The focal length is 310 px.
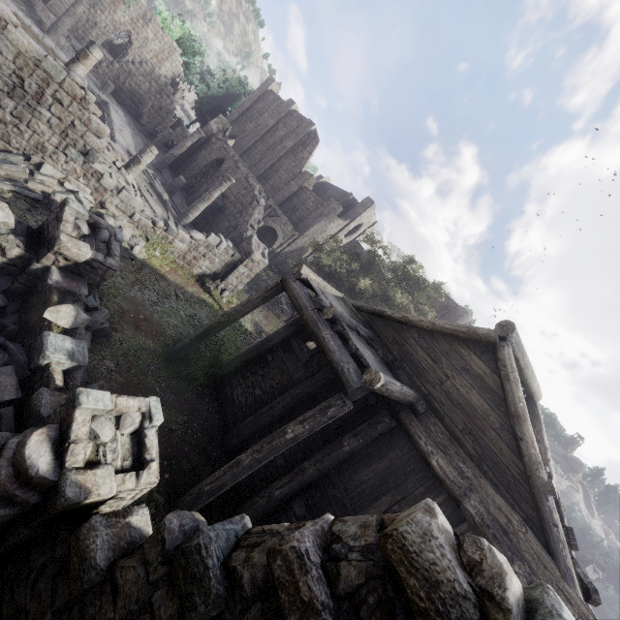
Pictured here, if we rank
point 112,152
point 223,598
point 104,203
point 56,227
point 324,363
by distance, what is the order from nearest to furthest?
point 223,598 → point 56,227 → point 324,363 → point 104,203 → point 112,152

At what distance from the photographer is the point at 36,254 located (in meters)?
6.56

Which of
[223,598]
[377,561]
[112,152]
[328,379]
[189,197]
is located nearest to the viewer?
[377,561]

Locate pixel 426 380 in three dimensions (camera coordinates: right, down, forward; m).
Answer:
(3.11, 1.87, 8.27)

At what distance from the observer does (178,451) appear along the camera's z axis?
810cm

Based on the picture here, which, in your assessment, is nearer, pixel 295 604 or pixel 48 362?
pixel 295 604

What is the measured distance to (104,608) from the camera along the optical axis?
3.30 metres

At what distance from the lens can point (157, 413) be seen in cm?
517

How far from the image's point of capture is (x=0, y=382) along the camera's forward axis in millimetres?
5141

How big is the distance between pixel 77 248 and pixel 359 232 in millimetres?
37368

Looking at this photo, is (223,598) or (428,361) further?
(428,361)

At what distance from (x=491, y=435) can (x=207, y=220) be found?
19005 millimetres

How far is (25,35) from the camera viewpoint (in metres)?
8.75

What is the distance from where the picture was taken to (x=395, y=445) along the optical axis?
7715 millimetres

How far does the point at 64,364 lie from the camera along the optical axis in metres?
5.64

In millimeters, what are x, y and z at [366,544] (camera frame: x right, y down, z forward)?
(499, 2069, 2730)

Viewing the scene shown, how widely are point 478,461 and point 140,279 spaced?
12272mm

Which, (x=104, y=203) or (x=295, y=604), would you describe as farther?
(x=104, y=203)

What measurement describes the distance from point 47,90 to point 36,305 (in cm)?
759

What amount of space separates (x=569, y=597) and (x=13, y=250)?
1206 cm

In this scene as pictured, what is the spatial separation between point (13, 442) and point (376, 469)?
6.89m

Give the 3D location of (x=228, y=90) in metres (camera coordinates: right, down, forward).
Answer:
(-12.55, -33.64, 47.53)

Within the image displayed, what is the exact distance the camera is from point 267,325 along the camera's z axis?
20.7 meters
